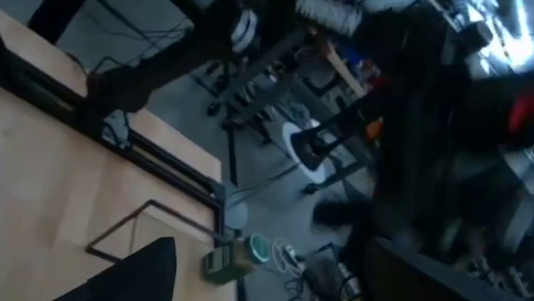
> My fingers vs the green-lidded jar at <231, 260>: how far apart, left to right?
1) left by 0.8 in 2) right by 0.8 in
1
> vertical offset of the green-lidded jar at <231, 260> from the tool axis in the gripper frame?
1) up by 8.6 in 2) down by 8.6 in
2
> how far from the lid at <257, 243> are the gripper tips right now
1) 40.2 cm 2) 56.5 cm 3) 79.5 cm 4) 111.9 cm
1
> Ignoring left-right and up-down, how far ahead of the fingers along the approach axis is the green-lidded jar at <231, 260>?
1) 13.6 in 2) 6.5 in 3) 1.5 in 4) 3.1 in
1
